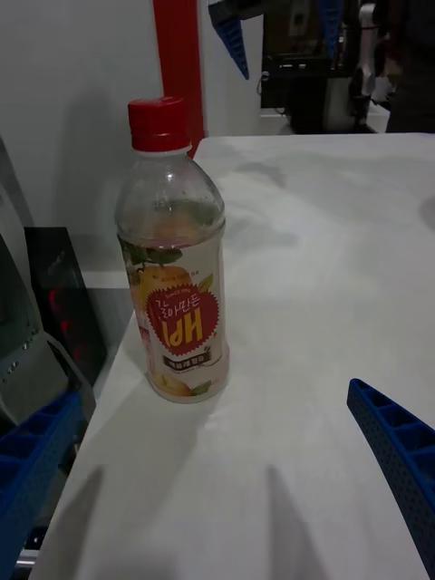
**What distance is the point at <310, 337> from the camera at?**
~333 millimetres.

**Which is closest to the camera between the point at <75, 166> and the point at <319, 394>?**
The point at <319, 394>.

**Judge whether the point at <402, 111> lies more than 2000 millimetres away from the camera. True or false?**
False.

**In this picture, how far from the camera is the point at <90, 196>?**
~1103 millimetres.

**quick q: the point at <91, 334> farther from cam than the point at <149, 385>? True or false?**
True.

**how far is the point at <91, 334> from the point at <75, 166> in real life**
~570 millimetres.

